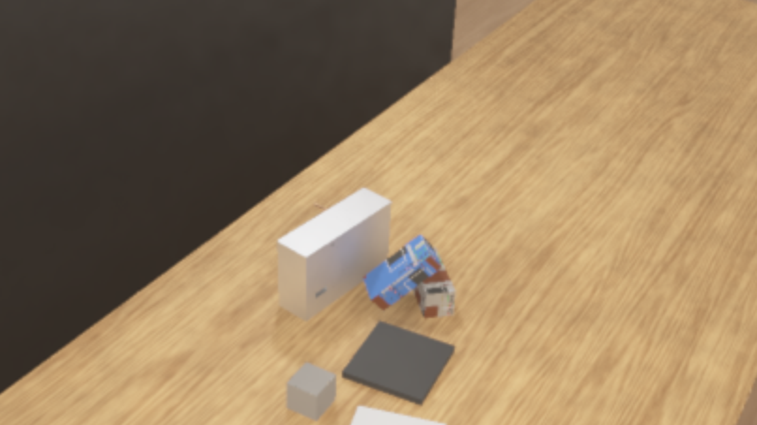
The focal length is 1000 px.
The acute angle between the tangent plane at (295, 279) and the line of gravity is 0°.
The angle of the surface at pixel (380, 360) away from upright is 90°.
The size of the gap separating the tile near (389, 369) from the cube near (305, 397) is 1.3 inches.
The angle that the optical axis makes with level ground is 35°.
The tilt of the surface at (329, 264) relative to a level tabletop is 90°.
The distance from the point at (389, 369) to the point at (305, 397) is 4.6 inches.
